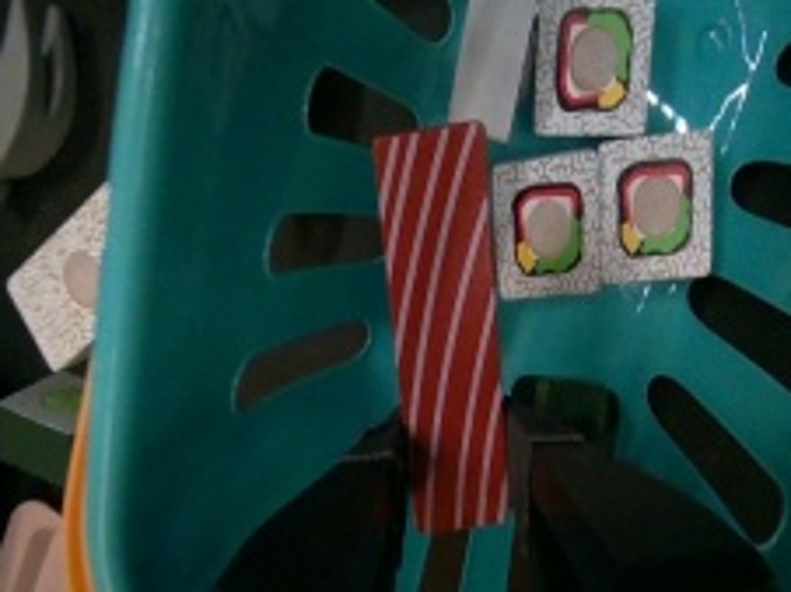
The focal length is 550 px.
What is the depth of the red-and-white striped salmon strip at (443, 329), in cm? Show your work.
Actual span: about 2.3 cm
Edge pixels: (394, 334), (495, 324)
Span in the image = sqrt((495 - 394)^2 + (334 - 324)^2) = 101 px
Distance = focal length * actual span / span in the image = 550 * 2.3 / 101 = 12.5 cm
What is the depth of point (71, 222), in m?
0.232
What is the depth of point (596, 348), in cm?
21.3
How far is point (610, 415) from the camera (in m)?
0.212
